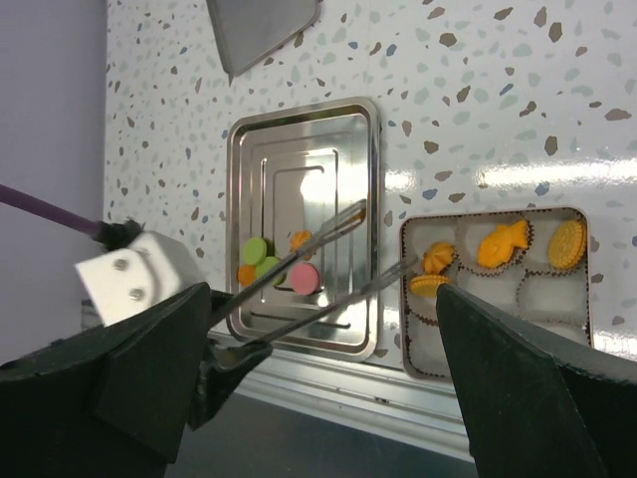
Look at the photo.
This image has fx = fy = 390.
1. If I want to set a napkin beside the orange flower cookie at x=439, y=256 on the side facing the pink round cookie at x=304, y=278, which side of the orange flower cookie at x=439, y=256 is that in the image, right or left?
left
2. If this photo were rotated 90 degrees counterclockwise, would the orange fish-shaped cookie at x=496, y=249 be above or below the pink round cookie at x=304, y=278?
above
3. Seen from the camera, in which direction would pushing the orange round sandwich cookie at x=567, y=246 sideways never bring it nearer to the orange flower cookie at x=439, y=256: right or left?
right
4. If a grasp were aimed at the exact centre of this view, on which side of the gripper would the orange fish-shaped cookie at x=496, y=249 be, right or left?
right
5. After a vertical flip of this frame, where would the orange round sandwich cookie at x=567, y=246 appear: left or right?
right
